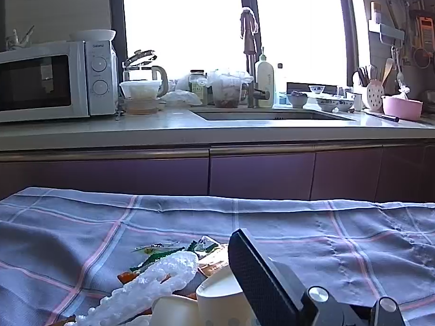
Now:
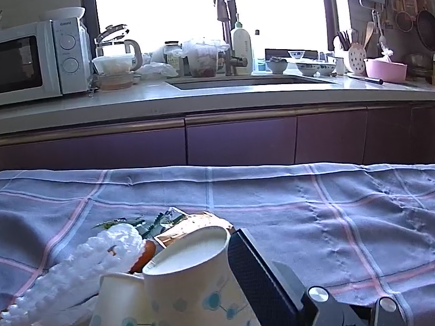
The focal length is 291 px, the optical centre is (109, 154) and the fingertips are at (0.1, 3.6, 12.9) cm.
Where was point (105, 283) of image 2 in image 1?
[160, 303]
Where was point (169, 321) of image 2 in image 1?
out of view
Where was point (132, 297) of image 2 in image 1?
[187, 317]
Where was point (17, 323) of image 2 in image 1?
out of view
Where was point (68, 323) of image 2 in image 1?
out of view
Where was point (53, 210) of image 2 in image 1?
[86, 231]
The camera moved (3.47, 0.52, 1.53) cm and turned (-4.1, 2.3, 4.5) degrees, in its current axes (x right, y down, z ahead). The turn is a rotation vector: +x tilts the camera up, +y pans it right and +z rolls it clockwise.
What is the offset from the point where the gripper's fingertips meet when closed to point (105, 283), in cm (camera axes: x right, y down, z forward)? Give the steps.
Same point in image 1: (160, 303)
Lens distortion: too large to triangulate
Depth by eye ≈ 15.5 cm
Right of the camera ≈ -0.2 cm
Down from the camera ≈ 7.4 cm
Offset = (right, down, depth) − fingertips = (-0.2, 7.4, 15.5) − (0.1, 3.6, 12.9) = (-0.3, 3.8, 2.6) cm
Between the fingers? no
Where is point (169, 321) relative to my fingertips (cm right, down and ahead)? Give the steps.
Same point in image 1: out of view, so can't triangulate
Depth by eye ≈ 12.5 cm
Right of the camera ≈ 3.0 cm
Down from the camera ≈ 8.3 cm
Offset = (right, down, depth) − fingertips = (3.0, 8.3, 12.5) − (0.1, 3.6, 12.9) = (2.9, 4.7, -0.4) cm
Between the fingers? no
